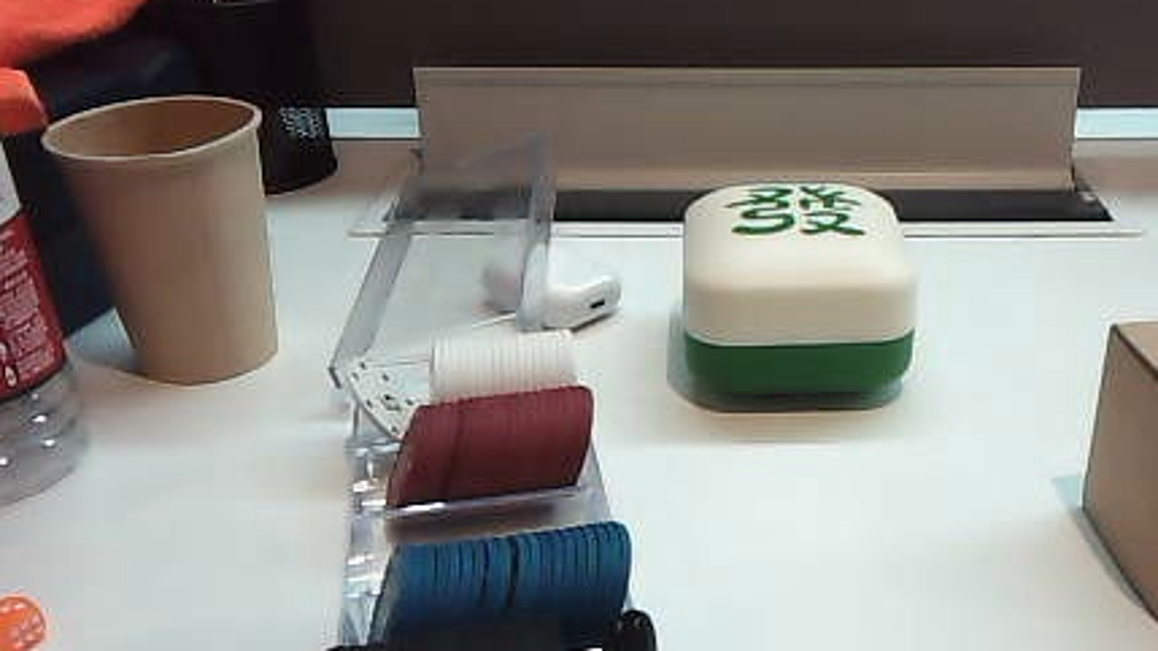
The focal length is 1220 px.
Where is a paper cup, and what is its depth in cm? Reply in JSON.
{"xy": [166, 179], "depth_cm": 43.1}
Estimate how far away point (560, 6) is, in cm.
68.4
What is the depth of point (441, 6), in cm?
68.2
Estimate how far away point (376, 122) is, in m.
0.719
